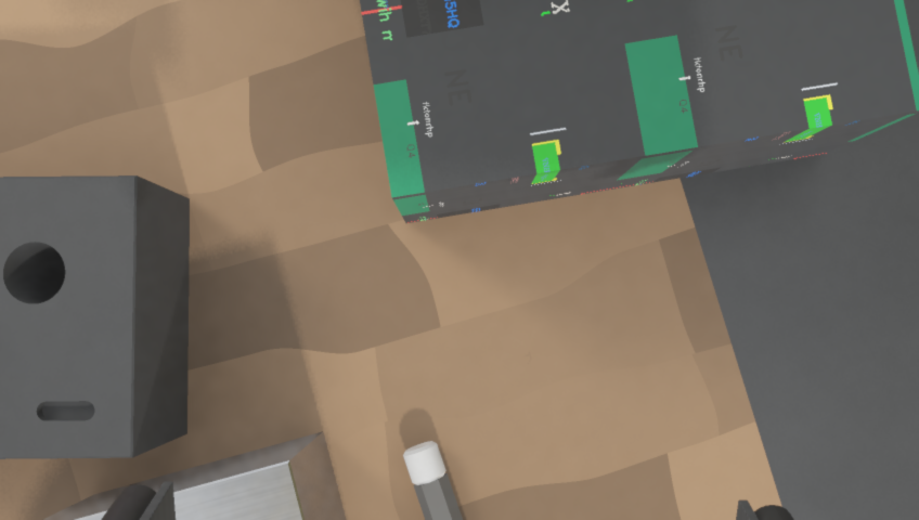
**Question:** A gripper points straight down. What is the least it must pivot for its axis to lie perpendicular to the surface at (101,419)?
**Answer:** 0 deg

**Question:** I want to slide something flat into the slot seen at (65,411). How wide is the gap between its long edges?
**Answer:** 0.5 cm

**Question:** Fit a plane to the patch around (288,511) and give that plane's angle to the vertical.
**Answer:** 90 deg

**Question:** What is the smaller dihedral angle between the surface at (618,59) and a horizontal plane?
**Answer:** 0 deg

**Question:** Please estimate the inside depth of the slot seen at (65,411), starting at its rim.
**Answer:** 0.3 cm

